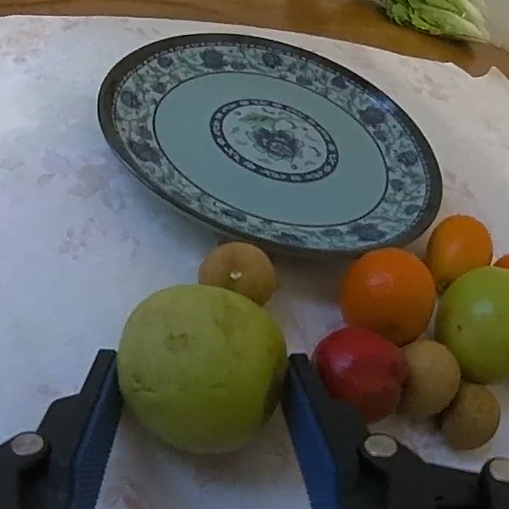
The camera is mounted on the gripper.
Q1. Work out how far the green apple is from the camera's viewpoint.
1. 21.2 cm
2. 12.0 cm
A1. 2.

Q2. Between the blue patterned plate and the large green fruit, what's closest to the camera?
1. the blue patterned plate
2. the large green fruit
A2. 2.

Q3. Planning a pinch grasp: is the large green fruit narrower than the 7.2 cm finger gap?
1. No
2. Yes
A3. 2.

